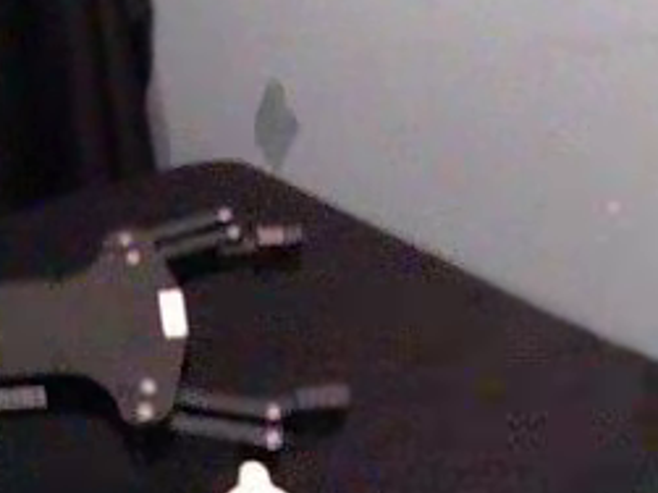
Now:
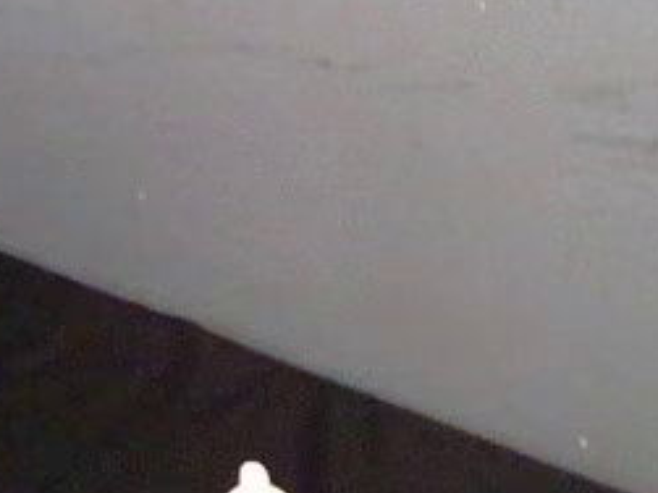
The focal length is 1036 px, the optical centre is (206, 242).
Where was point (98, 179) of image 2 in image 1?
[557, 182]
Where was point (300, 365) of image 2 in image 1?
out of view
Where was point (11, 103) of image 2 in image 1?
[458, 85]
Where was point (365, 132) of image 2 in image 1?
out of view
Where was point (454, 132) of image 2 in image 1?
out of view
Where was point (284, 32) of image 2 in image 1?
out of view
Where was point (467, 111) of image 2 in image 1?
out of view
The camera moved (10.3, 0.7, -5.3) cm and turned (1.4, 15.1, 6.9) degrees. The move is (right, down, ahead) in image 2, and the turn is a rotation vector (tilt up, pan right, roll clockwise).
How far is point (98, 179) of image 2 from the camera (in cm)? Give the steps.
In image 1: (557, 182)
Lens distortion: small
With the camera's turn undone = (557, 182) rotated by (-1.4, -15.1, -6.9) degrees = (264, 186)
Parallax in x = 264 − 98 = 166 px
Pixels from centre = 264 − 206 = 58 px
Depth = (focal length × move right − pixels from centre × move ahead) / parallax = (1036 × 10.3 − 58 × (-5.3)) / 166 = (10670.8 − (-307.4)) / 166 = 10978.2 / 166 = 66.1 cm
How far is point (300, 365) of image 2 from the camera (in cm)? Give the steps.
In image 1: out of view, so can't triangulate
Depth ≈ 58.6 cm
